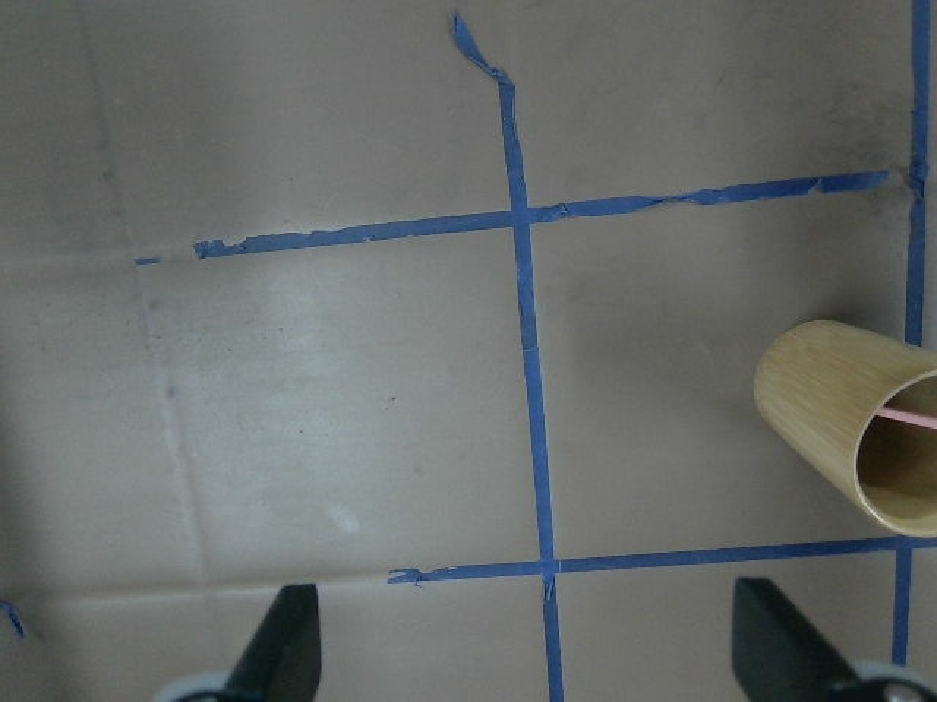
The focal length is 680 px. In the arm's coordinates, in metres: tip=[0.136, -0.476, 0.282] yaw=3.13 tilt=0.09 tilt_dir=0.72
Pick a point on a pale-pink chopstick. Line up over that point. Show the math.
Pale-pink chopstick: at (909, 416)
Going straight down, the gripper lands at: (520, 373)
Gap right in the picture ≈ 0.199 m
Gap up in the picture ≈ -0.006 m
Picture right, in the arm's axes = (cos(yaw), sin(yaw)) = (cos(3.13), sin(3.13)) = (-1.000, 0.012)
Picture up, in the arm's axes = (-sin(yaw), cos(yaw)) = (-0.012, -1.000)
Move = gap right × picture right + gap up × picture up = 0.199 × (-1.000, 0.012) + (-0.006) × (-0.012, -1.000) = (-0.199, 0.008) m
Goal = tip + move = (0.136, -0.476) + (-0.199, 0.008) = (-0.063, -0.468) m
Length of the move = √((-0.199)² + 0.008²) = 0.199 m
Lined up already (within 0.02 m)? 0.199 ≥ 0.02, so no
